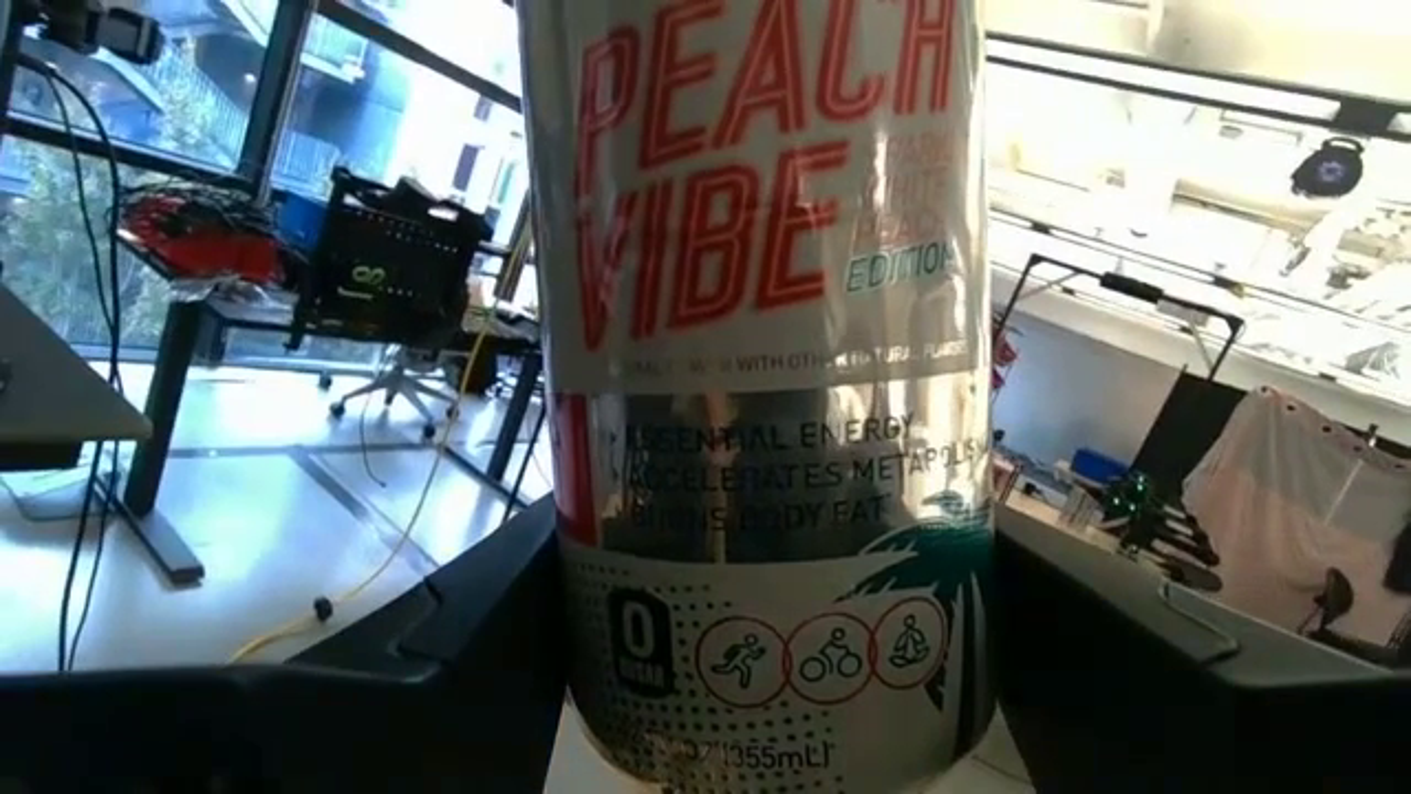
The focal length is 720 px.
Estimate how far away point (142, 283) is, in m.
2.522
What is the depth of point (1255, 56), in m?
2.838
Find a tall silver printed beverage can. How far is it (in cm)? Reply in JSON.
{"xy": [757, 151], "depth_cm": 7.1}
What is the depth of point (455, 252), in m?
2.246
